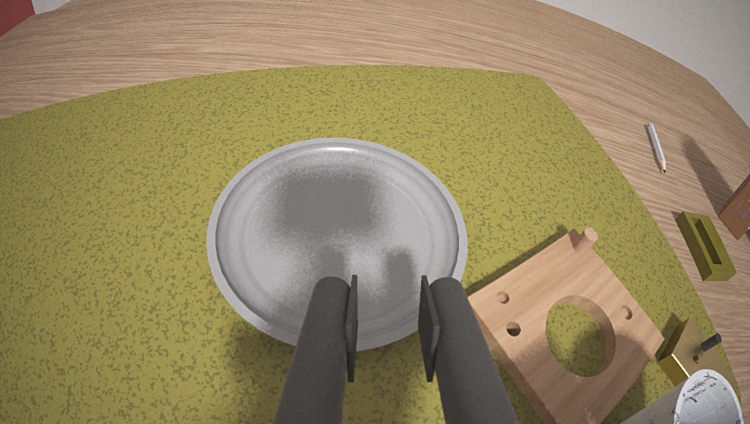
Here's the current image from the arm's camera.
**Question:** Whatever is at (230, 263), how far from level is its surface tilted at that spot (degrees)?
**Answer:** 28

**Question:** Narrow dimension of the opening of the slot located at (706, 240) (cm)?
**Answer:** 1.7

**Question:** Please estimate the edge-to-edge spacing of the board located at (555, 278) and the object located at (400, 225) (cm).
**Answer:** 0.7

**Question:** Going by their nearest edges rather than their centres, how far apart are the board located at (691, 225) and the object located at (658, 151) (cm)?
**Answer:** 6.0

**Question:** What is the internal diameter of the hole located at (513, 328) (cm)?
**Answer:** 0.8

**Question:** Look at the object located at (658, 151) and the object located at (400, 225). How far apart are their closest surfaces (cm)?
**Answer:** 26.2

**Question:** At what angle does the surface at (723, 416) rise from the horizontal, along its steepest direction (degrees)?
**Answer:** 81

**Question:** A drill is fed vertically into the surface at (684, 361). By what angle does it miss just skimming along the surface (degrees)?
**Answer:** 89

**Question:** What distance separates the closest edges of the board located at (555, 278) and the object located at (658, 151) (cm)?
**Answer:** 18.9

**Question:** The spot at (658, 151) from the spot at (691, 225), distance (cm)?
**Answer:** 11.5

